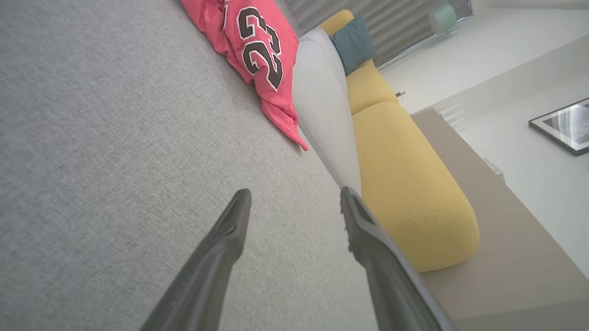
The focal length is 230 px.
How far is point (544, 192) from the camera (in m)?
1.102
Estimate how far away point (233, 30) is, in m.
0.275
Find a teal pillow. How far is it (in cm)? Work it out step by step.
Location: (350, 39)
Opposite edges: (345, 25), (361, 63)
Span in pixels = sqrt((361 - 345)^2 + (63 - 25)^2) = 41 px
Physical span ≈ 43.3 cm
Depth = focal length * physical span / span in pixels = 230 * 43.3 / 41 = 242.9 cm
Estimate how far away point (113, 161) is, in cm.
14.1
